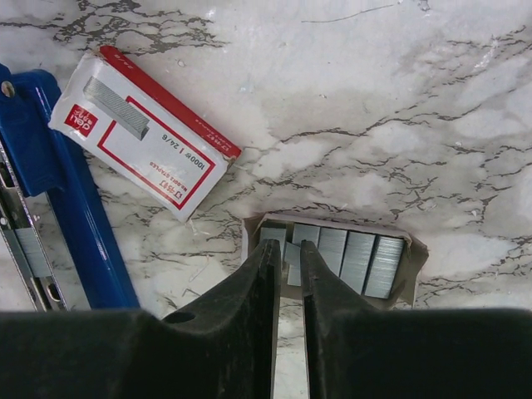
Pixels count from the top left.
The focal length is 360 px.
The physical width of the red-and-white box at column 117, row 112 comes out to 0.039m.
Along its longest axis, the red-and-white box at column 117, row 112 measures 0.066m.
From where the picture was taken, the blue stapler at column 27, row 162 is about 0.141m away.
The depth at the red-and-white box at column 117, row 112 is 0.142m.
